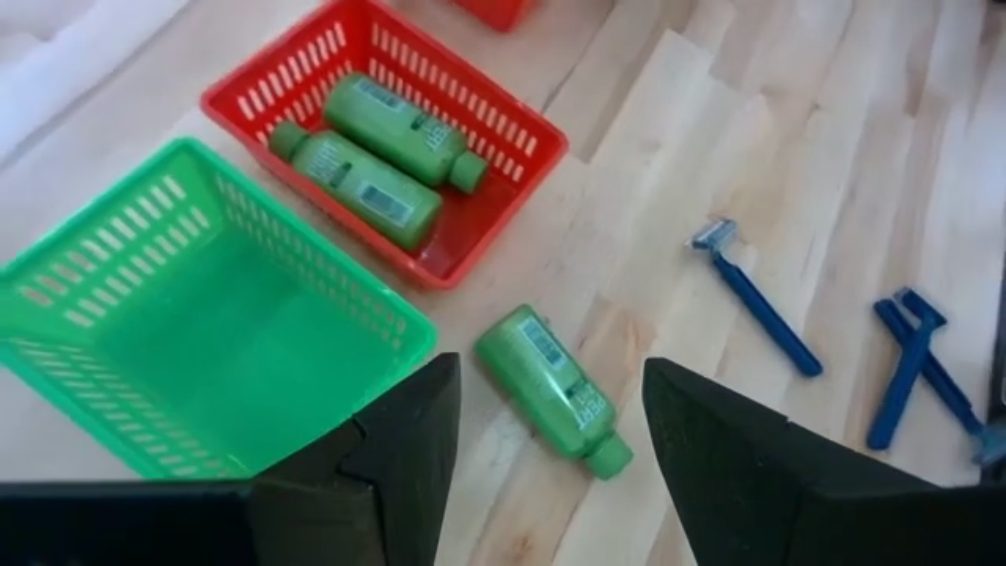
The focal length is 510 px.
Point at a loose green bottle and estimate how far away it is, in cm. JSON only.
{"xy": [554, 390], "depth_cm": 25.5}
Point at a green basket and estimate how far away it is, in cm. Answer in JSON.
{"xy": [95, 283], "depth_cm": 23.4}
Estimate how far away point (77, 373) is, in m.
0.212
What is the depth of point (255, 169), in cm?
28.8
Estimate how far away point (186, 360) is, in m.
0.249
